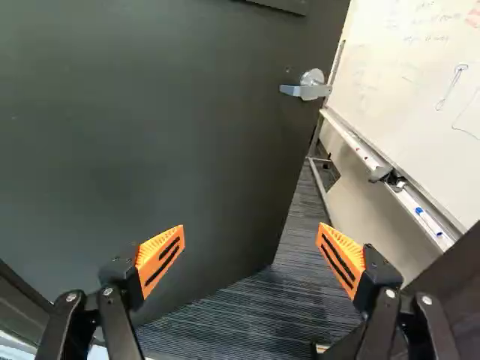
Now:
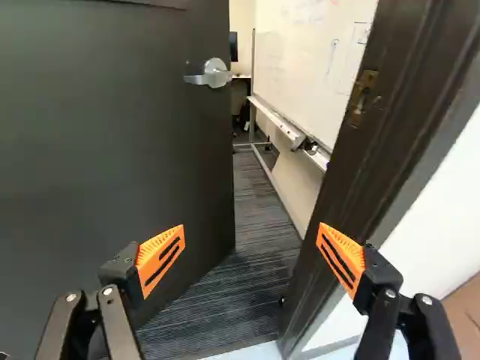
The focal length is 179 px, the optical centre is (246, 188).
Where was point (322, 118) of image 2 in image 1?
[421, 152]
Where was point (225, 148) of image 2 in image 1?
[295, 165]
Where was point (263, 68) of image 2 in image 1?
[347, 82]
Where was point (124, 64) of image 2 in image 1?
[229, 67]
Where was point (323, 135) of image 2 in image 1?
[416, 173]
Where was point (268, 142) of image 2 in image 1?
[328, 159]
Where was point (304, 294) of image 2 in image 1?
out of view
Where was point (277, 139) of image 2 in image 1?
[341, 159]
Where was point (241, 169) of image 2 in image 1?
hidden
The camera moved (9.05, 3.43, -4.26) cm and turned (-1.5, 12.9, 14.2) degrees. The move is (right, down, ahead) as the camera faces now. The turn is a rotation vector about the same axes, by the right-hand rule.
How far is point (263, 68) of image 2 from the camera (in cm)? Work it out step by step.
In image 1: (347, 82)
Lens distortion: small
Without the rotation = (347, 82) rotated by (1.5, -12.9, -14.2) degrees = (274, 69)
Parallax in x = 274 - 263 = 11 px
Pixels from centre = 274 - 246 = 28 px
Depth = (focal length · move right - pixels from centre · move ahead) / parallax = (179 · 9.05 - 28 · (-4.26)) / 11 = (1619.95 - (-119.28)) / 11 = 1739.23 / 11 = 158.1 cm
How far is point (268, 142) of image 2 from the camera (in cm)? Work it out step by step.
In image 1: (328, 159)
Lens distortion: small
Without the rotation = (328, 159) rotated by (1.5, -12.9, -14.2) degrees = (274, 143)
Parallax in x = 274 - 268 = 6 px, too small to triangulate
Depth ≈ 243.3 cm
